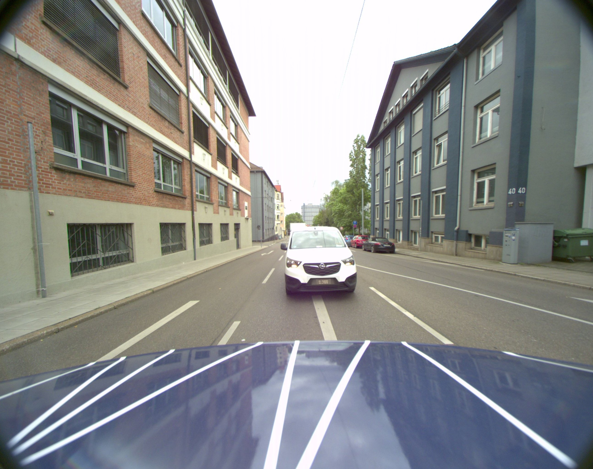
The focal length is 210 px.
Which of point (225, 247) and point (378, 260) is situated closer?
point (378, 260)

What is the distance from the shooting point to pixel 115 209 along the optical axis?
740 centimetres

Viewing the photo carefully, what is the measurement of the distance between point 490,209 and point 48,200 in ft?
59.0

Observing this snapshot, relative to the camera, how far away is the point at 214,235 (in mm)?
16128

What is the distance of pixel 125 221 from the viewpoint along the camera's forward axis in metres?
7.83

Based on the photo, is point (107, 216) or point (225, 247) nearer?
point (107, 216)

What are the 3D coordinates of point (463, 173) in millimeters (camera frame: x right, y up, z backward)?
(10442, 3954, -13140)

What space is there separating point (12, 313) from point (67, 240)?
2.15 m

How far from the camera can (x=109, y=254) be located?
7.31 meters

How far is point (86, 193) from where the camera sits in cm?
642

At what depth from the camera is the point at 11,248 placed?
15.4 feet

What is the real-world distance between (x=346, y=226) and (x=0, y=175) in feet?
154

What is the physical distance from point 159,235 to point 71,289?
163 inches

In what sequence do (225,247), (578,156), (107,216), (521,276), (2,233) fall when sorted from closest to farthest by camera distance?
1. (2,233)
2. (107,216)
3. (521,276)
4. (578,156)
5. (225,247)

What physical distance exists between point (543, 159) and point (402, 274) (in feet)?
29.5

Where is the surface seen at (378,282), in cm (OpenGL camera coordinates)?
(272, -154, -698)

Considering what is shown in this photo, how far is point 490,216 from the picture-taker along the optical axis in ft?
37.1

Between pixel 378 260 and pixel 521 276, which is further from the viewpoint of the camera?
pixel 378 260

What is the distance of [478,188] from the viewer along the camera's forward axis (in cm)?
1330

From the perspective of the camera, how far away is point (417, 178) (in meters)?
18.2

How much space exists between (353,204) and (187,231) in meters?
33.1

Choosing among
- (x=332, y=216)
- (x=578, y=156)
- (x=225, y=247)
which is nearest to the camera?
(x=578, y=156)

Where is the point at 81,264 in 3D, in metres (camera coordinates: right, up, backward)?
(-6.65, -0.85, -6.41)
